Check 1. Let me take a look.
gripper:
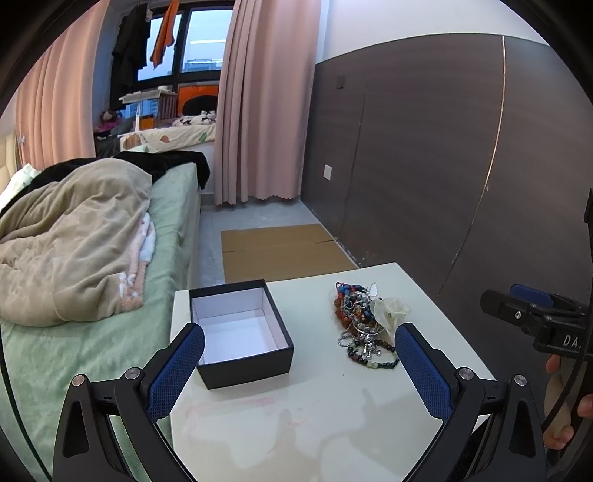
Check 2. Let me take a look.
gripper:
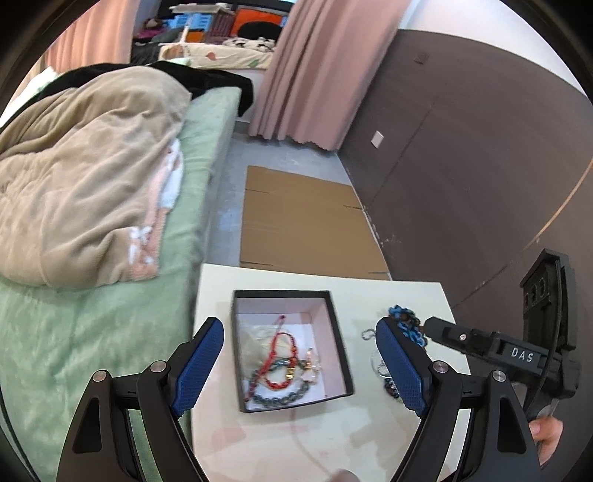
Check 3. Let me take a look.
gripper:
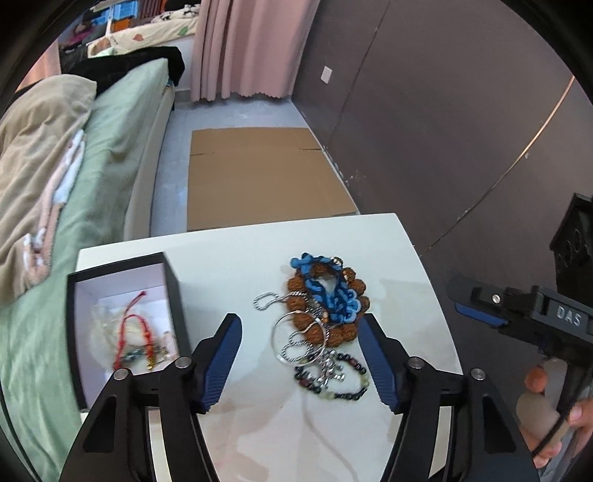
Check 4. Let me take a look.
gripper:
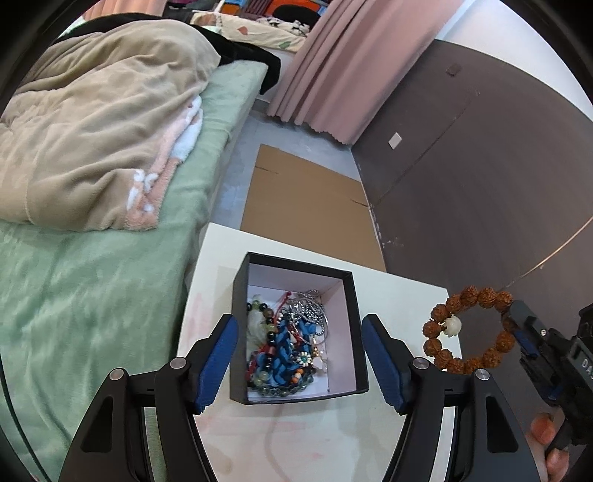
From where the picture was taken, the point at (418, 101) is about 958 mm away.
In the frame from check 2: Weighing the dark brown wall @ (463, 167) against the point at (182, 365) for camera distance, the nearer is the point at (182, 365).
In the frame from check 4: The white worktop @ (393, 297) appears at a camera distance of 314 mm.
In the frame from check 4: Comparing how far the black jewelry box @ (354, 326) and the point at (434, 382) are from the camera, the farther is the black jewelry box @ (354, 326).
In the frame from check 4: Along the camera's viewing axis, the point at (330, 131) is 1455 mm out.
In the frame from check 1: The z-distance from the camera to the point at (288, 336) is 236 mm.
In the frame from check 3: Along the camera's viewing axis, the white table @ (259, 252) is 242 mm out.
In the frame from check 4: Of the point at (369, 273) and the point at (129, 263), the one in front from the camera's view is the point at (129, 263).
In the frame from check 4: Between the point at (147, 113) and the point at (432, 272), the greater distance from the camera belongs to the point at (432, 272).
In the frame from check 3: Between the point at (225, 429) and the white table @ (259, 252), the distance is 182 mm.
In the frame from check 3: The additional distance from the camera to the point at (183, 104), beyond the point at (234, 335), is 1037 mm.
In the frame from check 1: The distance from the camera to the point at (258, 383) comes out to 236 mm.
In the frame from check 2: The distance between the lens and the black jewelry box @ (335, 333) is 226 mm.
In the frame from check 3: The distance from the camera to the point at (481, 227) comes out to 444 mm.
